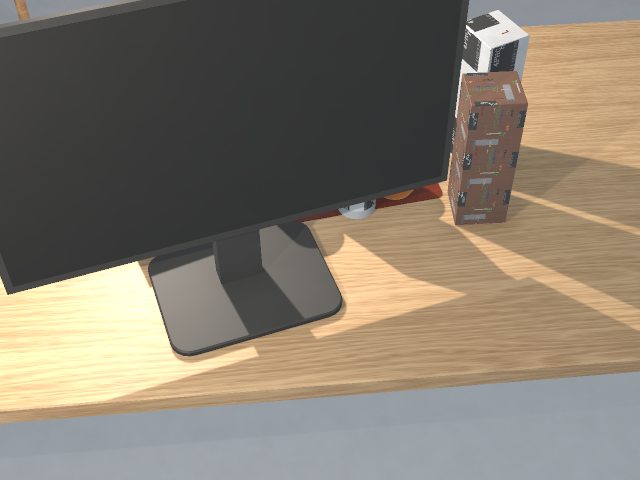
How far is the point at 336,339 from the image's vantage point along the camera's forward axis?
3.740ft

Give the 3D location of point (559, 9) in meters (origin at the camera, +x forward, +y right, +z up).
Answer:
(3.074, 0.784, 0.755)

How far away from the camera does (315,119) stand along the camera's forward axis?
40.73 inches

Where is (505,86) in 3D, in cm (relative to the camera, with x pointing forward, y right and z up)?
(114.5, 22.6, 18.7)

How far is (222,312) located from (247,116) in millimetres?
275

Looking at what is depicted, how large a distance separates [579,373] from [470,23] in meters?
0.463

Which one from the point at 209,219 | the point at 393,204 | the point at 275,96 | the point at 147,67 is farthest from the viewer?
the point at 393,204

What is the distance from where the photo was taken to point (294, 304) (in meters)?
1.165

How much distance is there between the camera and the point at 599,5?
10.131 feet

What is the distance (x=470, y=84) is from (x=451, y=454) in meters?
1.032

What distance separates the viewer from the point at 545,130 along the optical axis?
1.402m

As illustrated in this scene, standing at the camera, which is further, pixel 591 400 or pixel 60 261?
pixel 591 400

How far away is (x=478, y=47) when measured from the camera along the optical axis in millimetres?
1197

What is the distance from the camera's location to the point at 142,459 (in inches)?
76.90

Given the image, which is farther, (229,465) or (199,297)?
(229,465)

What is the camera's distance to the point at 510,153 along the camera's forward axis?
117.9cm

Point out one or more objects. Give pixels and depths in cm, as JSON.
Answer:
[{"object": "box", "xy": [486, 146], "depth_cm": 116.8}]

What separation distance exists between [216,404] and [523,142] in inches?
23.94
